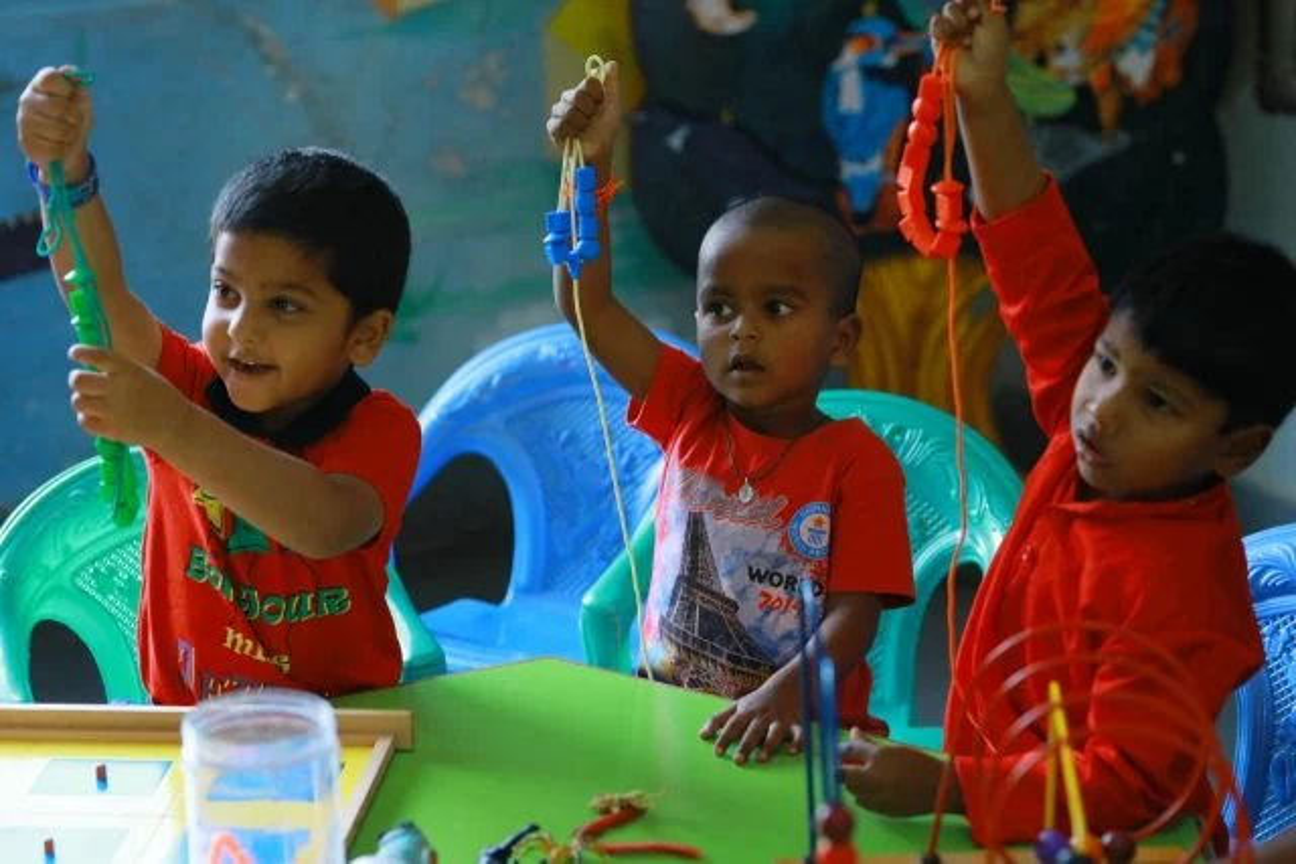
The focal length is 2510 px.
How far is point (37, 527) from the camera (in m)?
2.785
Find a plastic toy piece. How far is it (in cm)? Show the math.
Pixel: (918, 170)
Edges: (930, 257), (938, 57)
Span in the image = sqrt((938 - 930)^2 + (257 - 57)^2) = 200 px
Real span ≈ 17.6 cm
Distance from the camera = focal length * real span / span in the image = 2510 * 17.6 / 200 = 220.9 cm
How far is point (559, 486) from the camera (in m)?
3.334
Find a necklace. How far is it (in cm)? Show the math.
Pixel: (756, 476)
Edges: (738, 498), (794, 438)
Span in the image = sqrt((794 - 738)^2 + (498 - 438)^2) = 82 px
Real span ≈ 8.1 cm
Distance from the camera = focal length * real span / span in the image = 2510 * 8.1 / 82 = 247.9 cm
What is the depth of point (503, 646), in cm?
319.8
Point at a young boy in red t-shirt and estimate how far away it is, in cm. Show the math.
Pixel: (750, 460)
Edges: (610, 65), (798, 745)
Span in the image = sqrt((798 - 610)^2 + (745 - 65)^2) = 706 px
Real span ≈ 69.1 cm
Distance from the camera = focal length * real span / span in the image = 2510 * 69.1 / 706 = 245.7 cm
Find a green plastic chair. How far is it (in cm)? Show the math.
Pixel: (926, 541)
Edges: (590, 662), (1019, 480)
Span in the image = sqrt((1019 - 590)^2 + (662 - 480)^2) = 466 px
Real span ≈ 53.5 cm
Distance from the camera = focal length * real span / span in the image = 2510 * 53.5 / 466 = 288.2 cm
